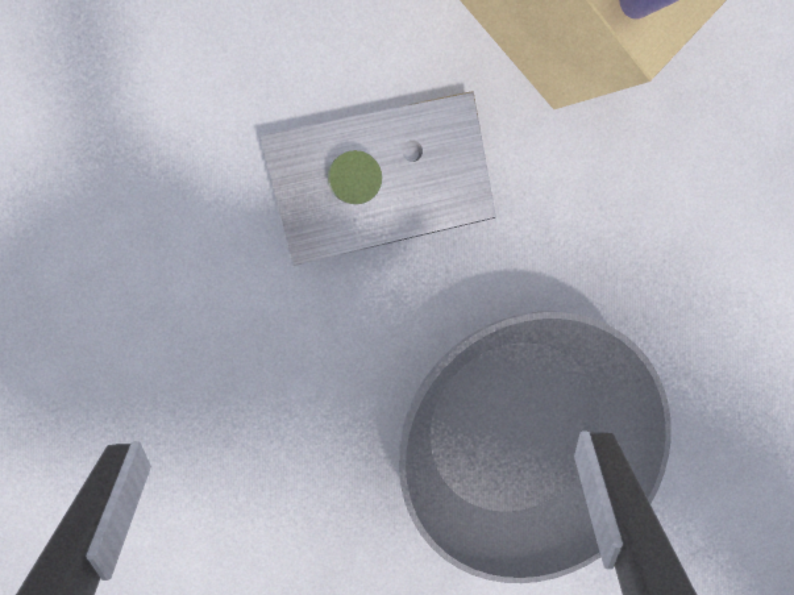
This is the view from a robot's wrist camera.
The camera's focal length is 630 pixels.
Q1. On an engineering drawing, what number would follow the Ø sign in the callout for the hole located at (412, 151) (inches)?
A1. 0.3 inches

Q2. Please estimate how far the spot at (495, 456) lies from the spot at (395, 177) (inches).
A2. 4.4 inches

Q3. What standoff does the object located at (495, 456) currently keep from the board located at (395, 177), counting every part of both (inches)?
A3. 1.4 inches

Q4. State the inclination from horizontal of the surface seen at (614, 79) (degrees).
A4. 90 deg

